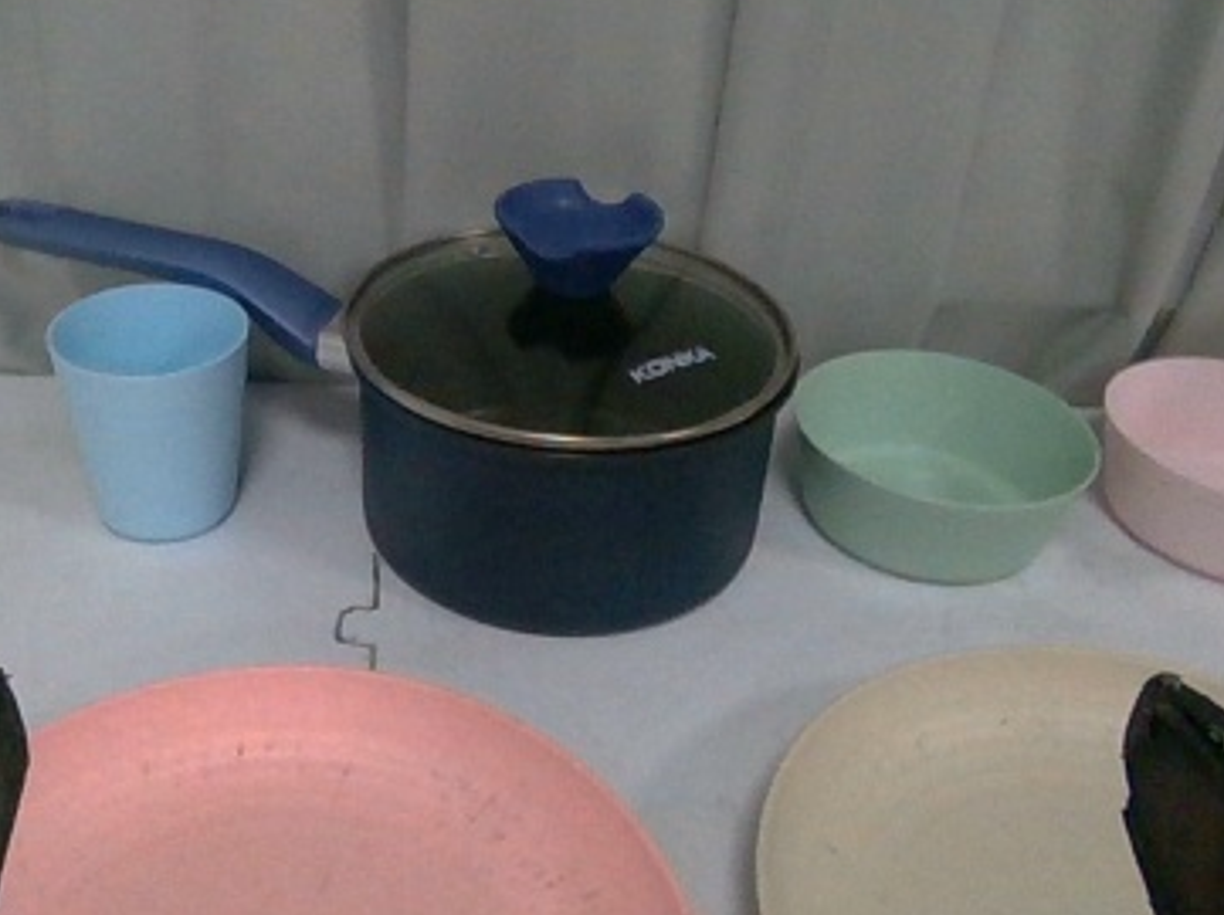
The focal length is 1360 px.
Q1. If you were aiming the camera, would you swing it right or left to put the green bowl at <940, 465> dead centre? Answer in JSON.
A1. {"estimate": "right"}

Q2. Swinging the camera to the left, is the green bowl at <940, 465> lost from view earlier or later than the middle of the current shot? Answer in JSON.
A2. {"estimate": "earlier"}

